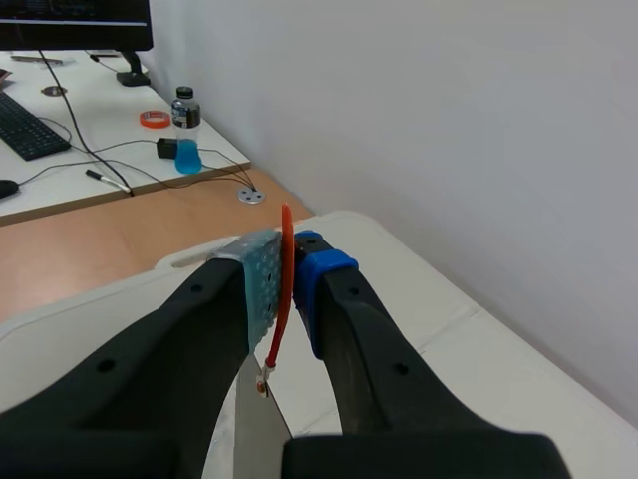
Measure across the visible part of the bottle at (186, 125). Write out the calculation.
True size ≈ 22.4 cm
Opposite edges: (185, 87), (188, 173)
Size in pixels = √((188 − 185)² + (173 − 87)²) = 86 px
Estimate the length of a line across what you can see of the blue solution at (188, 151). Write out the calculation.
True size ≈ 8.8 cm
Opposite edges: (188, 140), (188, 173)
Size in pixels = 173 − 140 = 33 px
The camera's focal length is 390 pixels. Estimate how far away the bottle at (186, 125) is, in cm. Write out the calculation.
Depth = focal length × true size / size in pixels = 390 × 22.4 / 86 = 101.6 cm
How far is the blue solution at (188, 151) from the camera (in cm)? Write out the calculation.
Depth = focal length × true size / size in pixels = 390 × 8.8 / 33 = 104.0 cm
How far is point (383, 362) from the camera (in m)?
0.067
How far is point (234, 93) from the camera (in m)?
1.153
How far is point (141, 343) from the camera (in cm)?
6.8
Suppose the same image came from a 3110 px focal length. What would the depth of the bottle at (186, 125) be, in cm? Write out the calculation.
Depth = focal length × true size / size in pixels = 3110 × 22.4 / 86 = 810.0 cm
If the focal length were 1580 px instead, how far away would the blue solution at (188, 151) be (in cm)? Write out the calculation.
Depth = focal length × true size / size in pixels = 1580 × 8.8 / 33 = 421.3 cm
